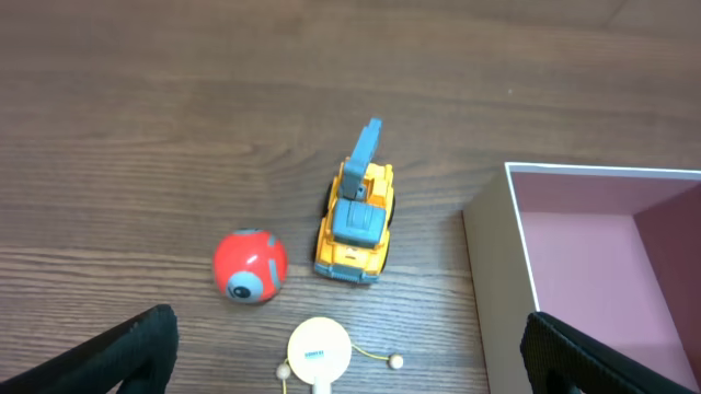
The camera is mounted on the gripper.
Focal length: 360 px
From this vantage point, how far off is the spot at (161, 206) (meters)?
0.332 m
Which is farther from the spot the photo was taken from, the spot at (156, 265) or the spot at (466, 39)?
The spot at (466, 39)
How far into the scene is the spot at (175, 48), counting from the camera (meters)?
0.419 m
What's the straight distance from the spot at (674, 31) over to the spot at (175, 48) (meters)?
0.700 m
Estimate, in the real 3D scene, the distance from the spot at (161, 206) to the spot at (381, 51). Report lengths in meters.
0.313 m
